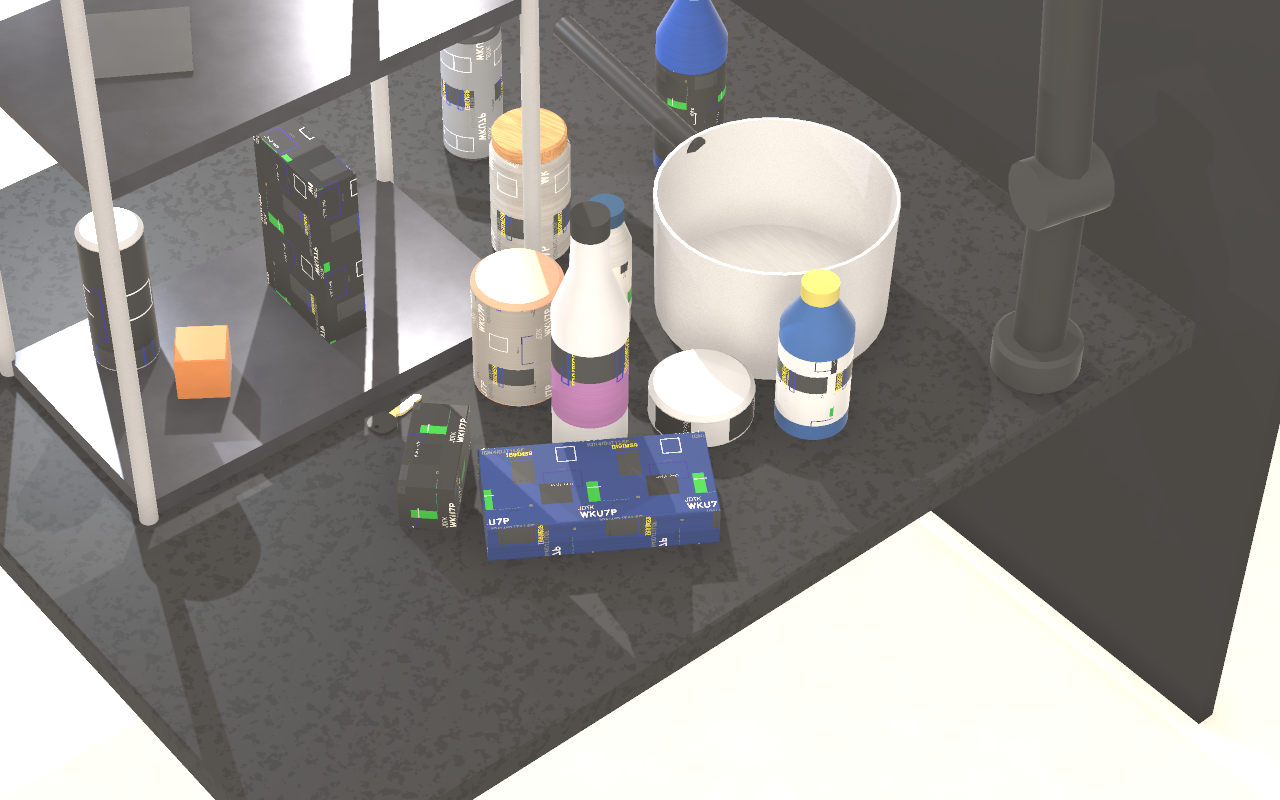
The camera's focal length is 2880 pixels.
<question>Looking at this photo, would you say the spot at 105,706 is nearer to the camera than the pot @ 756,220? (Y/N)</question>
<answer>N</answer>
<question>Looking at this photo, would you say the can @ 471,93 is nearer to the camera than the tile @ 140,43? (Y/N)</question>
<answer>N</answer>
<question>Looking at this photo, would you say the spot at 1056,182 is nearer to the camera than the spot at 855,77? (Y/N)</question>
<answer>Y</answer>
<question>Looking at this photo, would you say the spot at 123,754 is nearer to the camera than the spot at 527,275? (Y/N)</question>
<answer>N</answer>
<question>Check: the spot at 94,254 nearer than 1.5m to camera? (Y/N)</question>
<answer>N</answer>
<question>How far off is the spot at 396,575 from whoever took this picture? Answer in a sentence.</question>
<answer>The picture puts the spot at 396,575 at a depth of 2.17m.</answer>
